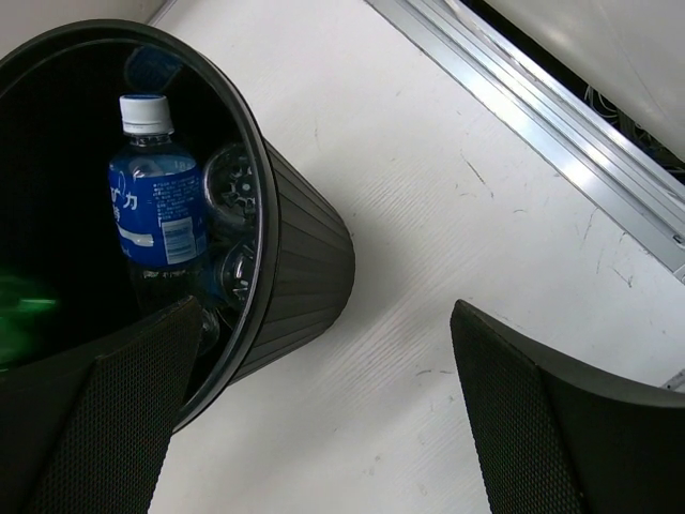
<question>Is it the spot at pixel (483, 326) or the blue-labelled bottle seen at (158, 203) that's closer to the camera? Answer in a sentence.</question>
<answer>The spot at pixel (483, 326) and the blue-labelled bottle seen at (158, 203) differ in depth, and the closer of them is the spot at pixel (483, 326).</answer>
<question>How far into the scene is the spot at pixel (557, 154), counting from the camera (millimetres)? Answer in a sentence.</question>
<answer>In camera coordinates, the spot at pixel (557, 154) has a depth of 411 millimetres.</answer>
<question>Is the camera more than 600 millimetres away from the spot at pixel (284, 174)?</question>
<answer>Nope.</answer>
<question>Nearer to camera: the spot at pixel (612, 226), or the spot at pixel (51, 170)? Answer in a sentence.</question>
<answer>The nearer to the camera, of the spot at pixel (612, 226) and the spot at pixel (51, 170), is the spot at pixel (51, 170).</answer>
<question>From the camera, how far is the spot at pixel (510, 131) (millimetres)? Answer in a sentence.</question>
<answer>The spot at pixel (510, 131) lies at roughly 422 millimetres from the camera.</answer>
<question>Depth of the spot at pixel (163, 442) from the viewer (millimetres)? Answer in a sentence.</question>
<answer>The spot at pixel (163, 442) sits 121 millimetres from the camera.</answer>
